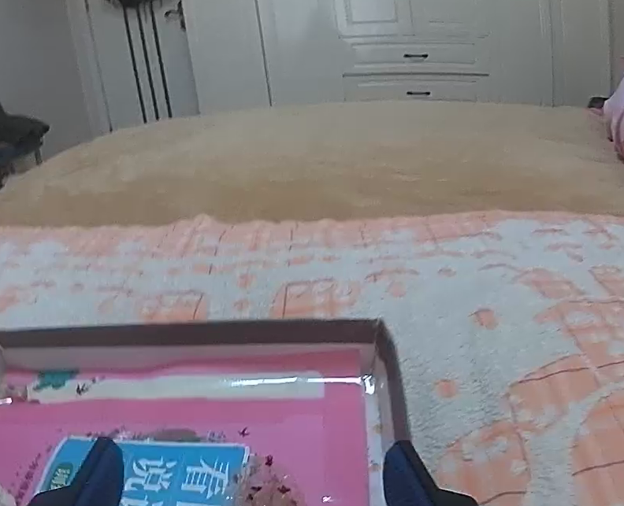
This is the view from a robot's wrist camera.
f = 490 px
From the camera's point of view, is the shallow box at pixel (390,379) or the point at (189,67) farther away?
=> The point at (189,67) is the more distant one.
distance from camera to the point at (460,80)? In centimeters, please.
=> That's 240.0 centimetres.
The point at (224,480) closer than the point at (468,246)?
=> yes
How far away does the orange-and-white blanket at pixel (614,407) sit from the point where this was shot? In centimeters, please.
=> It's roughly 25.2 centimetres from the lens.
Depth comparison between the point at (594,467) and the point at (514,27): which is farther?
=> The point at (514,27) is farther.
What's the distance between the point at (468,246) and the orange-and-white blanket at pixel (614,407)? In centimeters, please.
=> My estimate is 24.3 centimetres.
